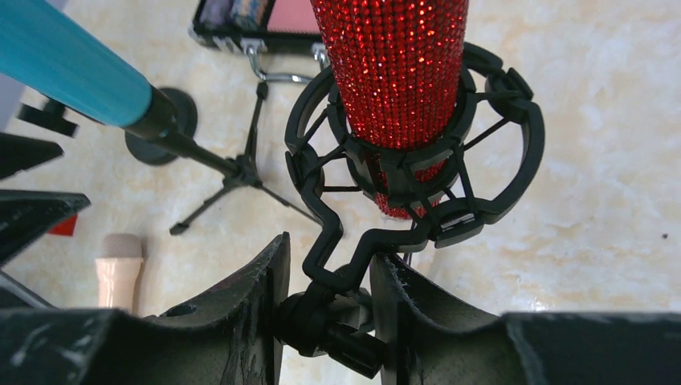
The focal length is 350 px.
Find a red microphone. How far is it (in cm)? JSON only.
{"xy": [393, 64], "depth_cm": 8.9}
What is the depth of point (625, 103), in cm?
30.9
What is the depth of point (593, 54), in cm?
32.5
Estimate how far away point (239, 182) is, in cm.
36.7
